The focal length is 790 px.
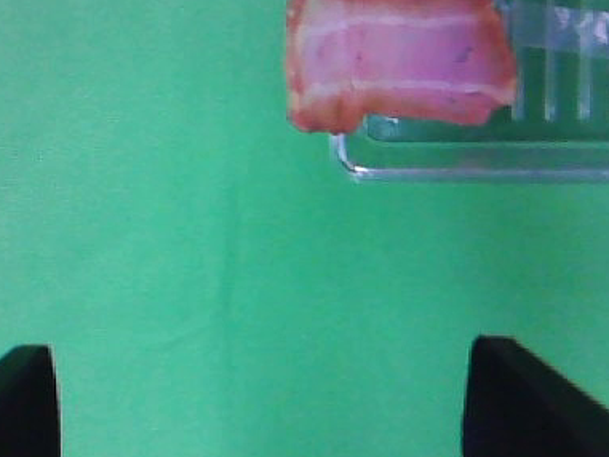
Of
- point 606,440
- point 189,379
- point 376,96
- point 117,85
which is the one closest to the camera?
point 606,440

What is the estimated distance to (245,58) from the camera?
0.962ft

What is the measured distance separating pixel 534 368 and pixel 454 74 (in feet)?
0.608

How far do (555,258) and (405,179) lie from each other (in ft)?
0.197

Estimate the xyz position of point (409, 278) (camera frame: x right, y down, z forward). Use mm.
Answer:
(40, 19, 301)

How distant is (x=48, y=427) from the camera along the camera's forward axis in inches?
4.48

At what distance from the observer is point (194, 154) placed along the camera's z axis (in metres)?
0.303

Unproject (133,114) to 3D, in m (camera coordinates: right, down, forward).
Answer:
(-0.067, -0.045, 0.304)

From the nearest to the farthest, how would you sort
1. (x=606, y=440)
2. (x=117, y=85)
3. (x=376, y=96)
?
(x=606, y=440)
(x=376, y=96)
(x=117, y=85)

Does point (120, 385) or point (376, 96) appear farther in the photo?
point (120, 385)

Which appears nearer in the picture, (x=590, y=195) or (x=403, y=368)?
(x=590, y=195)

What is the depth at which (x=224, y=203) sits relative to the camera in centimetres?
30.6

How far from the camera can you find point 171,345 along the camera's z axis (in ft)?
1.052

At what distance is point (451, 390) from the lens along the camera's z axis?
0.308 metres

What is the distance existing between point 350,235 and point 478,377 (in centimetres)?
18.6

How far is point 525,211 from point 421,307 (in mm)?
52

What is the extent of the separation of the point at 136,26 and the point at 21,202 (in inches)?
3.42

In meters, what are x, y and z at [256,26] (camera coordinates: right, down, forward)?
(-0.018, -0.075, 0.290)

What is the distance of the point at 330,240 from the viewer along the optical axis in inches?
11.92

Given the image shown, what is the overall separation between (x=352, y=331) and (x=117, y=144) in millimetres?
118

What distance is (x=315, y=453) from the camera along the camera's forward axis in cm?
32.1

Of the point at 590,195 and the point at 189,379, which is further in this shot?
the point at 189,379

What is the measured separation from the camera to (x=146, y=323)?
1.050 ft
